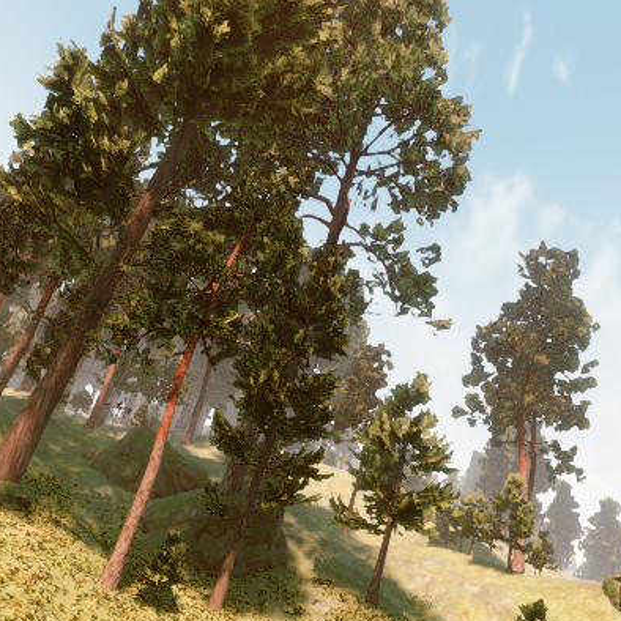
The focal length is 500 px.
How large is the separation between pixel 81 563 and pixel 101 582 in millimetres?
1599

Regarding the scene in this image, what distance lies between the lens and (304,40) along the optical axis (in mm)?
40698

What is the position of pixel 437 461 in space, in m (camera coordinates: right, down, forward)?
(9.20, 11.16, 37.68)

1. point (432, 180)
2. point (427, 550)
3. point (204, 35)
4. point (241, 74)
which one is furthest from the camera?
point (427, 550)

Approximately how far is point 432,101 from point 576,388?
41979 mm

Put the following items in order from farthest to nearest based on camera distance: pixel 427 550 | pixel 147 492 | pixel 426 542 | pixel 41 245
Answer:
pixel 426 542, pixel 427 550, pixel 41 245, pixel 147 492

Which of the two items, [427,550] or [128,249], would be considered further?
[427,550]

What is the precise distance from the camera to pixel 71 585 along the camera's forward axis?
2069 centimetres

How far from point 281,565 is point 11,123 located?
3375cm

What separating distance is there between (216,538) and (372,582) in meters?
11.4

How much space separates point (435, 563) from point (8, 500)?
36867 mm

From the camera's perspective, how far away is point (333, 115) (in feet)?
142

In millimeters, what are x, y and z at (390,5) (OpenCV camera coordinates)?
(6694, -26429, 45394)

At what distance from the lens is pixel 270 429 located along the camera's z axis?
1213 inches

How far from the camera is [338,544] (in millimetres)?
44259

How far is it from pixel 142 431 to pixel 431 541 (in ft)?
154

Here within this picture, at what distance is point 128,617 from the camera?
20.9 meters

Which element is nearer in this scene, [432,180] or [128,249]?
[128,249]

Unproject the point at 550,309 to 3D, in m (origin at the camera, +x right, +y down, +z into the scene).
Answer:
(29.85, 0.03, 65.93)

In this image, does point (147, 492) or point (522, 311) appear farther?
point (522, 311)

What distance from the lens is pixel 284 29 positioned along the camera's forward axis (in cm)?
3936

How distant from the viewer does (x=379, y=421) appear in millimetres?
37818

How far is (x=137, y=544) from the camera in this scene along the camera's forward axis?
31.3 metres
